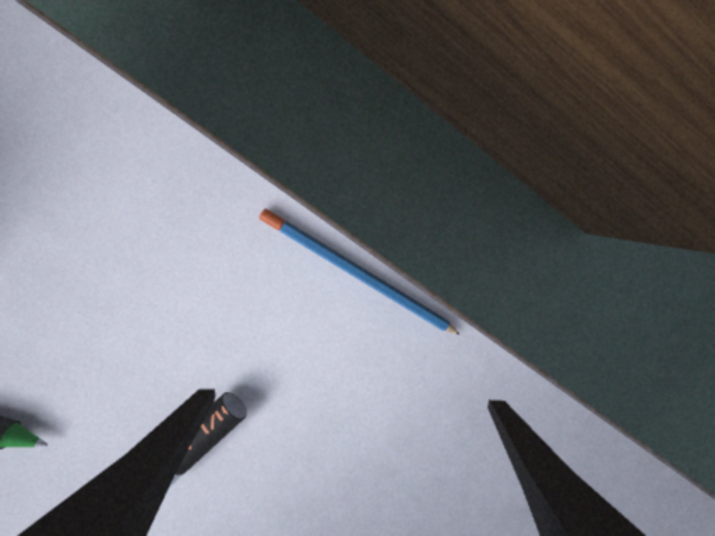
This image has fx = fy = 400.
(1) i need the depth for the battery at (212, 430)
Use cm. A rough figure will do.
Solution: I'd say 24 cm.
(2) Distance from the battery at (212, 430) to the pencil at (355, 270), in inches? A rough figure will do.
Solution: It's about 5 in.
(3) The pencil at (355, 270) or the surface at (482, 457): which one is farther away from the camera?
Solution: I'd go with the surface at (482, 457).
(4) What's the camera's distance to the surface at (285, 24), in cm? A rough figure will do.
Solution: The camera is 84 cm from the surface at (285, 24).
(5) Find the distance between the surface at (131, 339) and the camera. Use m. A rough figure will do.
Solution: Roughly 0.25 m from the viewpoint.
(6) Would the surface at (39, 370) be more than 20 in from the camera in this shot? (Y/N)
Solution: N.
